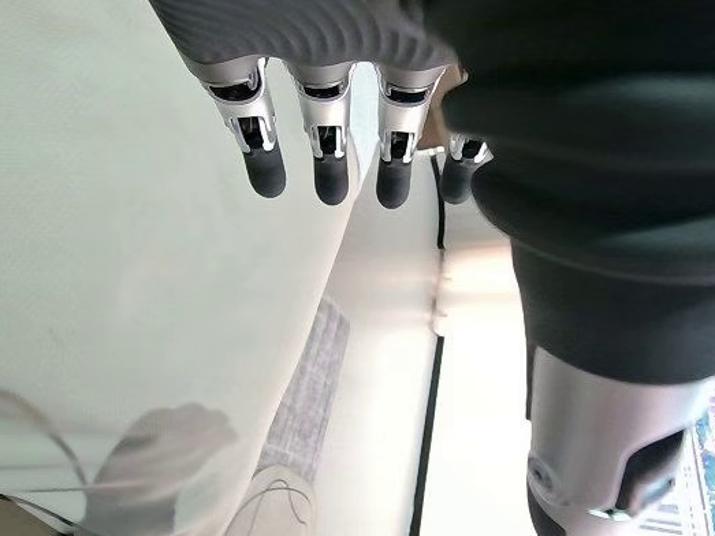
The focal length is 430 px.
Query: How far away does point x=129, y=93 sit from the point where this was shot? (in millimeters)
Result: 334 mm
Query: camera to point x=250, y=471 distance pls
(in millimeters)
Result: 502 mm
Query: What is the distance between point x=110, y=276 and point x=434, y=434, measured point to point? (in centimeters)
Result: 216.2 cm
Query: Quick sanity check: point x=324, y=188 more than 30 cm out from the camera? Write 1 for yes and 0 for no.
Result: 0
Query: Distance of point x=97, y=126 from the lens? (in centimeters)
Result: 31.5 cm
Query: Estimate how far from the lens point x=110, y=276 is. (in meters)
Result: 0.328 m
